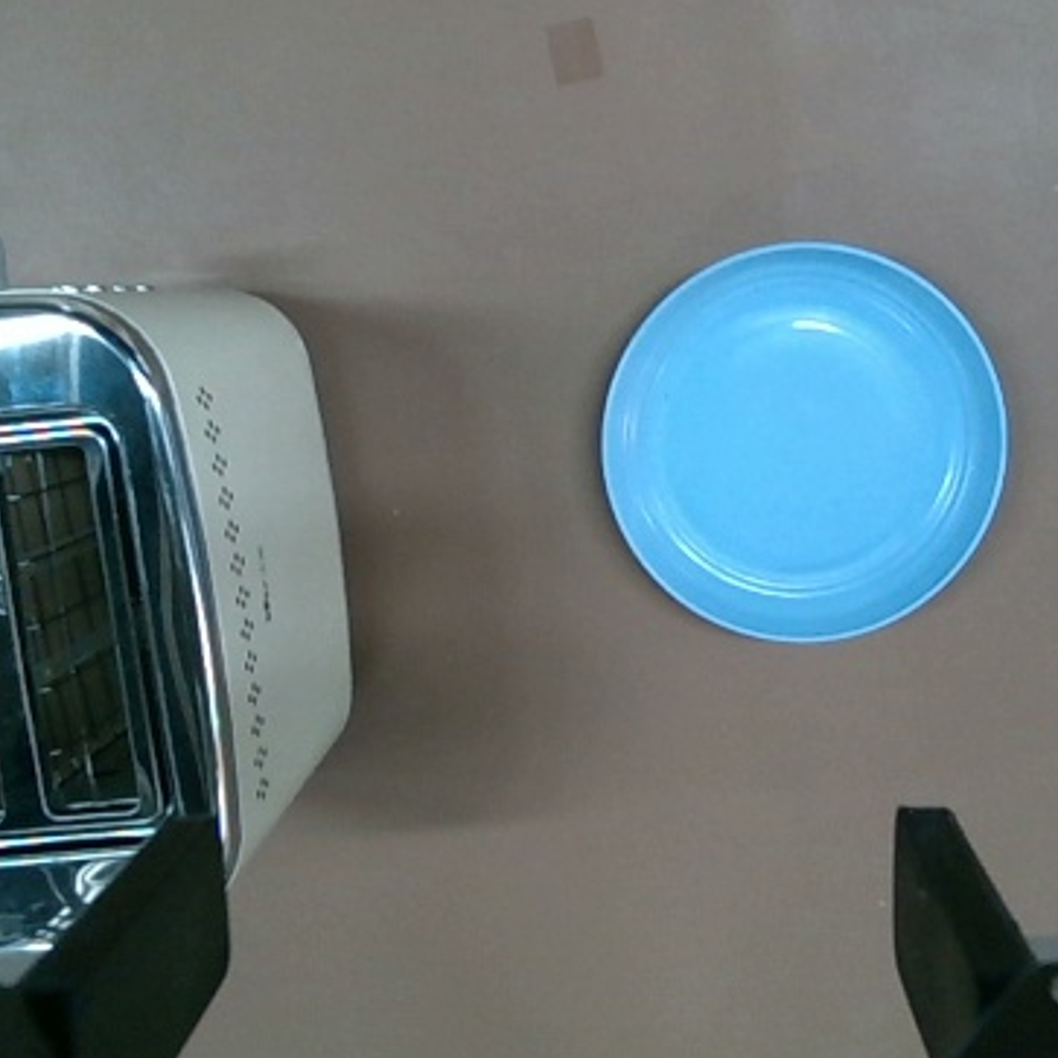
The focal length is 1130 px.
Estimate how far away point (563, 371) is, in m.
0.577
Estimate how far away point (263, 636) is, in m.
0.456
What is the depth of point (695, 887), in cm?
60.7
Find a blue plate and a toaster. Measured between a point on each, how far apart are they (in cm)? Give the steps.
Blue plate: at (800, 409), depth ≈ 56.9 cm
Toaster: at (120, 438), depth ≈ 40.0 cm
Difference across the image ≈ 26.5 cm
Depth difference = 56.9 - 40.0 = 16.9 cm
Total distance = √(difference across the image² + depth difference²) = √(26.5² + 16.9²) = 31.4 cm
